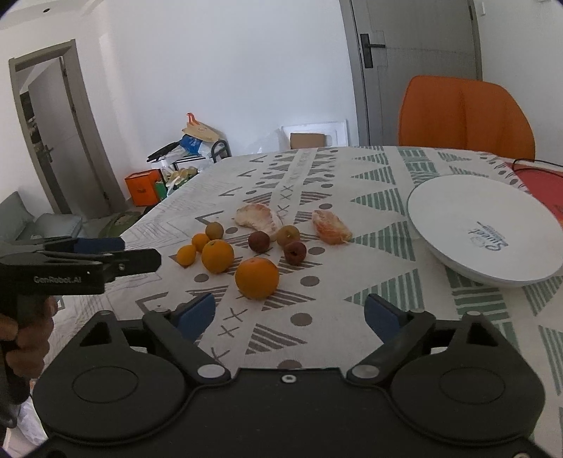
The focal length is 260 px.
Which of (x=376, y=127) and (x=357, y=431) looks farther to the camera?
(x=376, y=127)

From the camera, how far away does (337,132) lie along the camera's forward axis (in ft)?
5.485

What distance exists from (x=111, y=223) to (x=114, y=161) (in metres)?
0.650

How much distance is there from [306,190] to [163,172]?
198.5 cm

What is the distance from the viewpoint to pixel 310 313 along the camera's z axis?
0.225 metres

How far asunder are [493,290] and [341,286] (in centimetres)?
15.7

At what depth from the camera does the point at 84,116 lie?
1847 mm

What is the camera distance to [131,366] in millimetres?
51

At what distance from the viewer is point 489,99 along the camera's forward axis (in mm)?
568

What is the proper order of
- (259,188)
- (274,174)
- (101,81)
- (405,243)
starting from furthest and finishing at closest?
(101,81)
(274,174)
(259,188)
(405,243)

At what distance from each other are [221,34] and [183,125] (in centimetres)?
83.7

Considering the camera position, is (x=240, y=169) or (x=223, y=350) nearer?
(x=223, y=350)

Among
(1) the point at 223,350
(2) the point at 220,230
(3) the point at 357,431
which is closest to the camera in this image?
(3) the point at 357,431

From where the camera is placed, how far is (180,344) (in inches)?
2.61

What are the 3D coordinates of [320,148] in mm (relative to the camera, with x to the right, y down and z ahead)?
(70, -193, 582)

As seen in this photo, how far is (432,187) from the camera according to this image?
30.0cm

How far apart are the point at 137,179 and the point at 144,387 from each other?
272.1 centimetres

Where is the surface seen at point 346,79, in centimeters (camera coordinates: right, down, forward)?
(36.7, -98.7, 146.2)

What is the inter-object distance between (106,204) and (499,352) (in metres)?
3.201

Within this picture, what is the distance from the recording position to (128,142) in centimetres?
221.2

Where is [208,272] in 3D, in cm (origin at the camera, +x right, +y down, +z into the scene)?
(-9.5, 4.7, 29.8)

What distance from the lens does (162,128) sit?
2025mm

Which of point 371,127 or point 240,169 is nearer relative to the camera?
point 240,169
